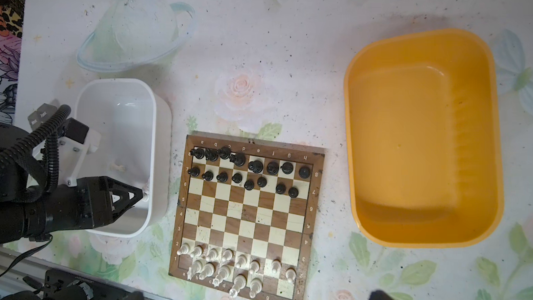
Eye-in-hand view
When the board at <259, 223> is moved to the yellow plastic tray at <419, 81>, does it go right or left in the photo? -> right
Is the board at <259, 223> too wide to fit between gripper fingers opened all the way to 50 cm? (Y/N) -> N
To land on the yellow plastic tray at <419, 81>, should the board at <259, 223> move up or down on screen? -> up
